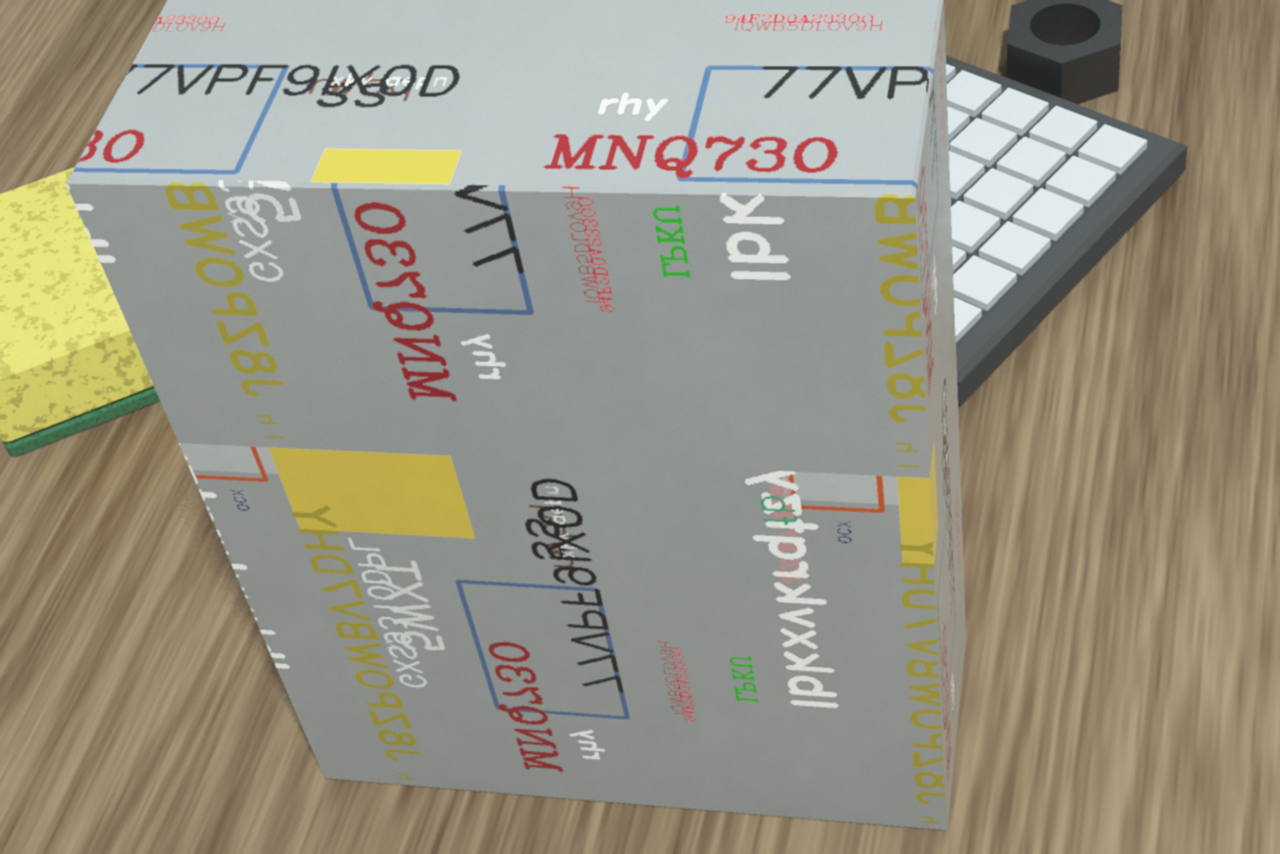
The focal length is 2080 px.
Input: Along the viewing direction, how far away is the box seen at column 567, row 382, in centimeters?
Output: 43.3 cm
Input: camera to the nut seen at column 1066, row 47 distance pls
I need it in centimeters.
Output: 71.5 cm
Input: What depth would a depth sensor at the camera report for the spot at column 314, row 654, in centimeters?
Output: 52.6 cm
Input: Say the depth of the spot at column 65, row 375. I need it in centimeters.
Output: 66.1 cm
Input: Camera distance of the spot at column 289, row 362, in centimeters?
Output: 44.5 cm
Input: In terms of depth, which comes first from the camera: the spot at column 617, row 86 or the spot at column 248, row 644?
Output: The spot at column 617, row 86
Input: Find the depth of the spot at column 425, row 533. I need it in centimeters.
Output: 48.0 cm
